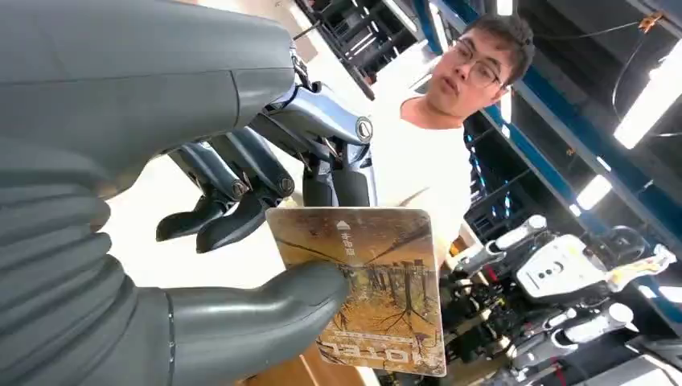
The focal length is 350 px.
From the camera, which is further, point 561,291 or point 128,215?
point 561,291

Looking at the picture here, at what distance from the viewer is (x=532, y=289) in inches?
66.06

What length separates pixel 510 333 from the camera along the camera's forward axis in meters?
1.79

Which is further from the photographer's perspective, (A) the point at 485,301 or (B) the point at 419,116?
(A) the point at 485,301

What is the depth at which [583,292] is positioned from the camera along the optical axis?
5.268ft

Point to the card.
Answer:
(371,290)

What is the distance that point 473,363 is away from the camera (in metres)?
1.92

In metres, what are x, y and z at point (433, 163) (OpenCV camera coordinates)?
(0.225, -0.076, 0.844)

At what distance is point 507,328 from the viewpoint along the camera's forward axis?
5.846 ft

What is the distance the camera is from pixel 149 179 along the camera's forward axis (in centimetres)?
42.1

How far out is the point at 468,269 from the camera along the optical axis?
204.4cm

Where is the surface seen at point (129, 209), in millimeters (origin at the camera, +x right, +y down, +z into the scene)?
(-227, 16, 374)

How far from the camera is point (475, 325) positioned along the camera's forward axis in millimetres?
1921

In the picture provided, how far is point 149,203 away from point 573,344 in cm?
185.8

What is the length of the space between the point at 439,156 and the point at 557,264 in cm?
122.3

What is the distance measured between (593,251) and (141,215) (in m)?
1.94

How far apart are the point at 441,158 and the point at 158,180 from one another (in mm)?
632

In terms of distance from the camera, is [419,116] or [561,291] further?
[561,291]
